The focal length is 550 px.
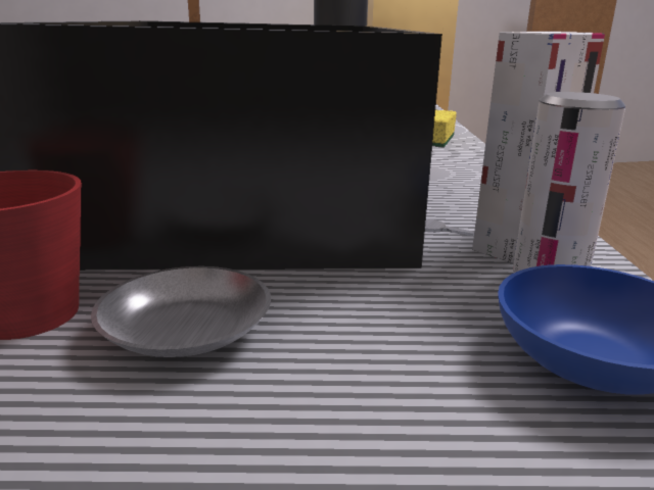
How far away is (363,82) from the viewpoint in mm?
371

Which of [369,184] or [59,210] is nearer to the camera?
[59,210]

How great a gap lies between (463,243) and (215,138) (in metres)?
0.228

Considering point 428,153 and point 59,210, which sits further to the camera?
point 428,153

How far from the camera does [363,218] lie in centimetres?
40.9

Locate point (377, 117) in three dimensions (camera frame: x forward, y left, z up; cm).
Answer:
(38.1, -3.5, 8.8)

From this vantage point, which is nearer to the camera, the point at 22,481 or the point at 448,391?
the point at 22,481

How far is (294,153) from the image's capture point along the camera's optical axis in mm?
388

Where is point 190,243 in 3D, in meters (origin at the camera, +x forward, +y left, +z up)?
(0.410, 0.101, 0.001)

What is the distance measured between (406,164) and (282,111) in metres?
0.095

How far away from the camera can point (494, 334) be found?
338 millimetres

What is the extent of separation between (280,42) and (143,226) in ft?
0.534

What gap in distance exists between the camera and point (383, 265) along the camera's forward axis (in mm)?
424

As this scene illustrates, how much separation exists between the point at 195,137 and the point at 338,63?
109 mm

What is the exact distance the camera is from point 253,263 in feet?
1.373

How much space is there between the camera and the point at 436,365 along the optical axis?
1.003 feet

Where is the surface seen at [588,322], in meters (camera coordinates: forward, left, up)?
(0.340, -0.162, -0.048)

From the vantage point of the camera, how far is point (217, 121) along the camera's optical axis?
0.377 meters

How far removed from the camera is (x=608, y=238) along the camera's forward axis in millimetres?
2612

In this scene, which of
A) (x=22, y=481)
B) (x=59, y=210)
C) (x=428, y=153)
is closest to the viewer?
(x=22, y=481)

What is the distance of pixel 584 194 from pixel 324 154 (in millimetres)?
175

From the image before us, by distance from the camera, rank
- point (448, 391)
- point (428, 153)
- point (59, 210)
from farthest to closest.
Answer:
point (428, 153) → point (59, 210) → point (448, 391)

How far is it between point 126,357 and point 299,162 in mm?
173
